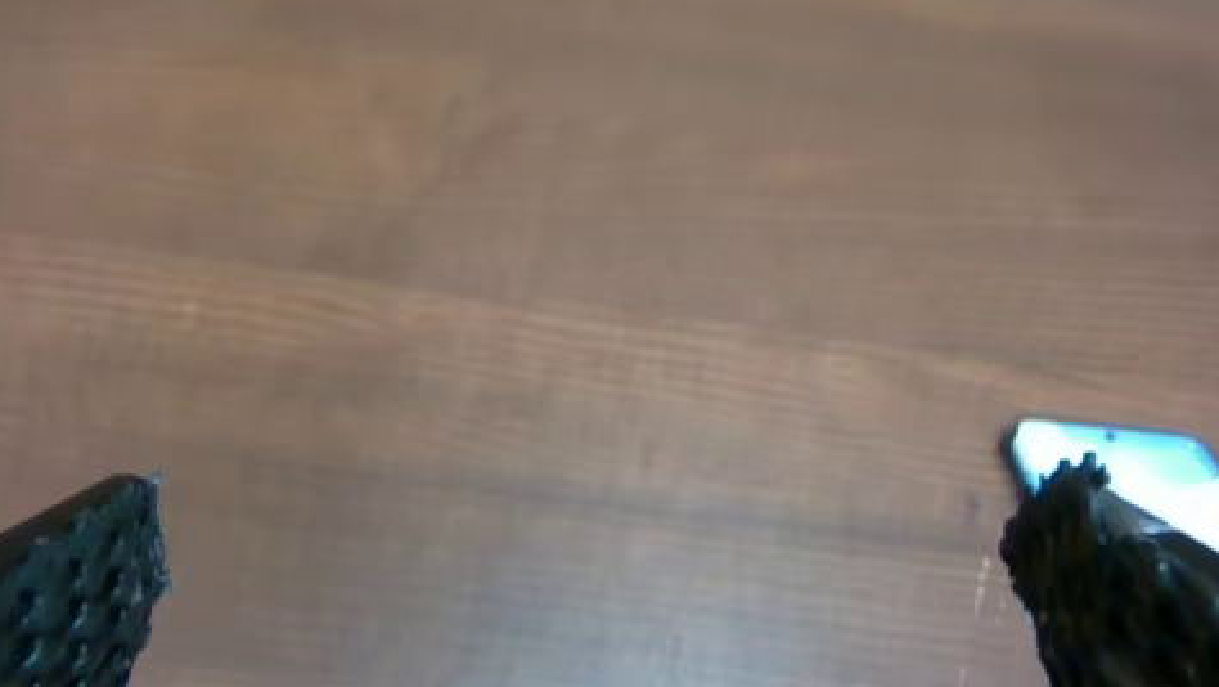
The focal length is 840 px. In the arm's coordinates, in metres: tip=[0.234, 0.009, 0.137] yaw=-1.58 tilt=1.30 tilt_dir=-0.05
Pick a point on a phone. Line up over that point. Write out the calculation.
Phone: pixel (1166, 472)
Where the gripper would land: below the image
Gap right in the image ≈ 0.236 m
Gap up in the image ≈ 0.111 m
Image right, in the arm's axes = (cos(yaw), sin(yaw)) = (cos(-1.58), sin(-1.58)) = (-0.009, -1.000)
Image up, in the arm's axes = (-sin(yaw), cos(yaw)) = (1.000, -0.009)
Move = gap right × image right + gap up × image up = 0.236 × (-0.009, -1.000) + 0.111 × (1.000, -0.009) = (0.109, -0.237) m
Goal = tip + move = (0.234, 0.009) + (0.109, -0.237) = (0.343, -0.228) m
Distance to move = √(0.109² + (-0.237)²) = 0.261 m
Lined up already (within 0.02 m)? 0.261 ≥ 0.02, so no
